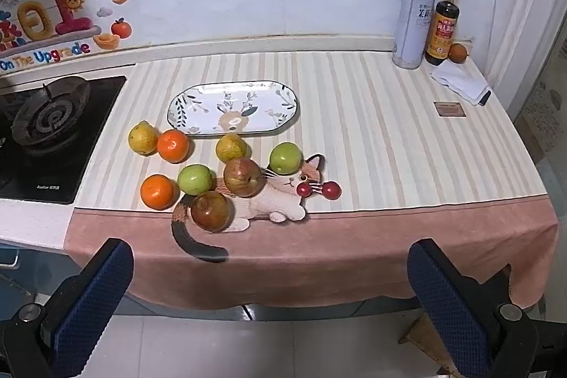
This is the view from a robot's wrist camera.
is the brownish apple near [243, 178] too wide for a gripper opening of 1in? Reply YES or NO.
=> YES.
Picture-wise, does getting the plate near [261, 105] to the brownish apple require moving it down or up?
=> Down.
